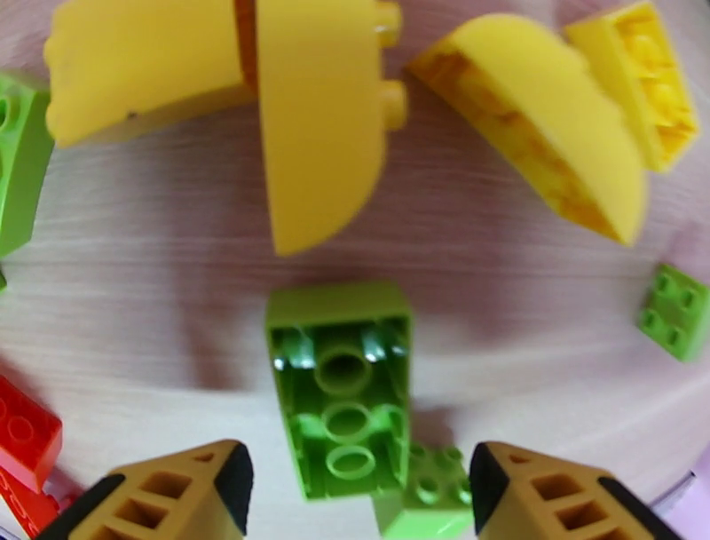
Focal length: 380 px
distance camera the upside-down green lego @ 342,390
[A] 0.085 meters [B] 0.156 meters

A

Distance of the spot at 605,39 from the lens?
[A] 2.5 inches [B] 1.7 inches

A

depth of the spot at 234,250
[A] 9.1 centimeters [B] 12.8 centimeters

A

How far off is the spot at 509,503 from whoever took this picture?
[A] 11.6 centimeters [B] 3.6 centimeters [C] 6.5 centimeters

C

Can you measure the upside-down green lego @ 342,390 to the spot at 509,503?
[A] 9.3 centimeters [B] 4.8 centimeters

B

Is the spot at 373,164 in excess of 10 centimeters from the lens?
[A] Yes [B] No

B

